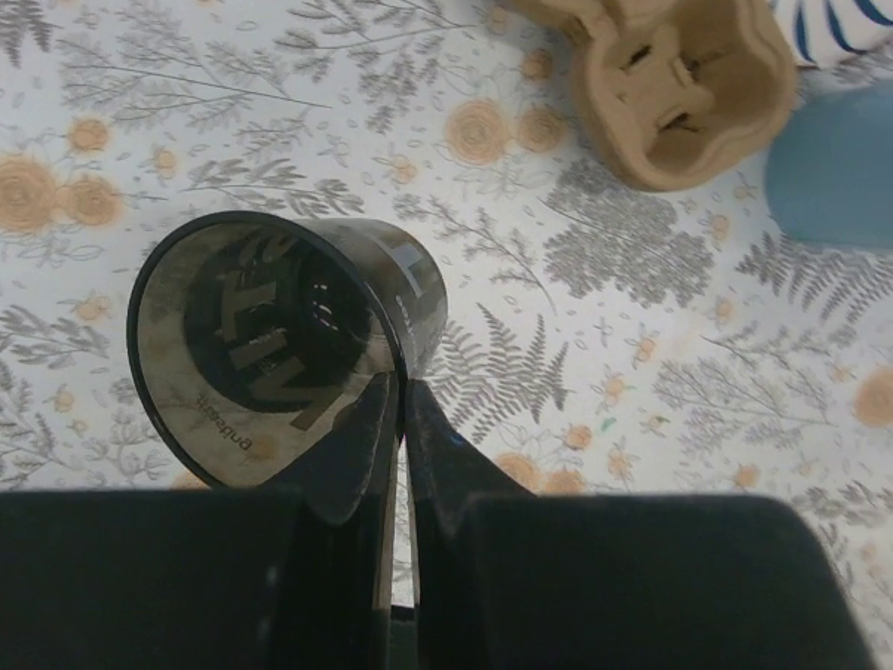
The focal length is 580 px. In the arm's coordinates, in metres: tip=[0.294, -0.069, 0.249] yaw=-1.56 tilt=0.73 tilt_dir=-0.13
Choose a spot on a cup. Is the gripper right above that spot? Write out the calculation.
Cup: at (267, 317)
Spot straight below the gripper: (376, 332)
Error right in the image ≈ -0.042 m
Error up in the image ≈ 0.007 m
Image right, in the arm's axes = (cos(yaw), sin(yaw)) = (cos(-1.56), sin(-1.56)) = (0.011, -1.000)
Image up, in the arm's axes = (-sin(yaw), cos(yaw)) = (1.000, 0.011)
Move = error right × image right + error up × image up = -0.042 × (0.011, -1.000) + 0.007 × (1.000, 0.011) = (0.007, 0.042) m
Target = tip + move = (0.294, -0.069) + (0.007, 0.042) = (0.301, -0.027) m
Distance to move = √(0.007² + 0.042²) = 0.043 m
Lined up (within 0.02 m)? 0.043 ≥ 0.02, so no
